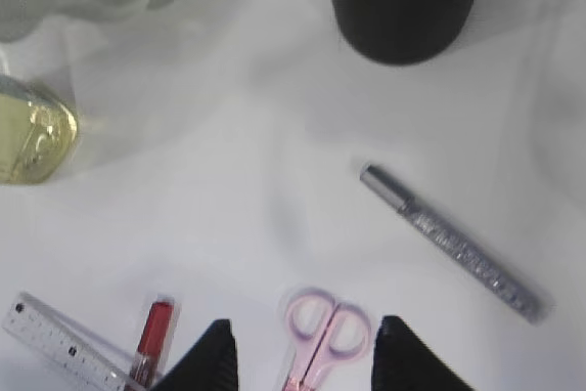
Looking at the ruler and the pink scissors, the one closer to the robot's fingers is the pink scissors.
With respect to the gripper tips, the lateral displacement of the silver glue pen is 0.088 m to the right.
The depth of the silver glue pen is 0.290 m.
